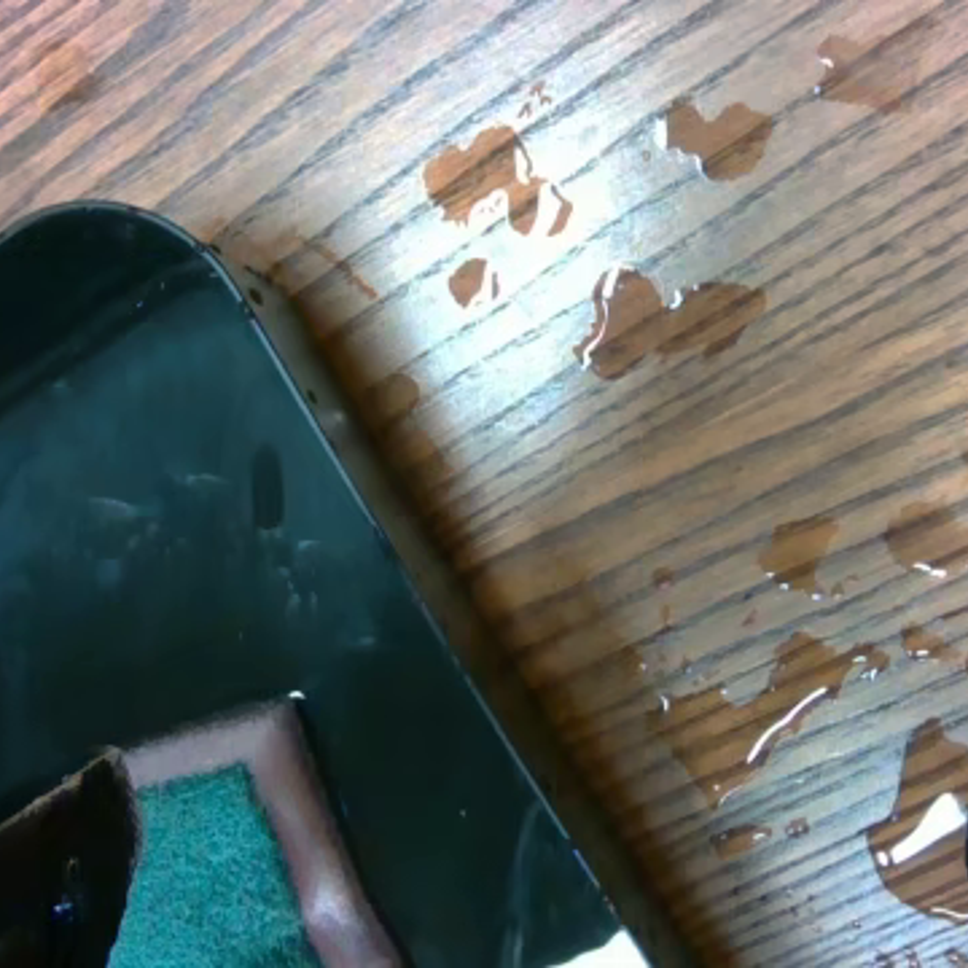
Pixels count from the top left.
Q: Does the green sponge lie on the left-hand or right-hand side of the gripper?
A: Left.
Q: What's the distance from my viewpoint to the green sponge (centimeters)? No need to be exact.
A: Roughly 16 cm.
Q: would 11 cm of forward travel leave the gripper short of the glossy black tray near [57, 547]
A: Nope.
Q: How far to the left or right of where the gripper is pointing is the glossy black tray (centimeters)? No need to be exact.
A: Left 10 cm.
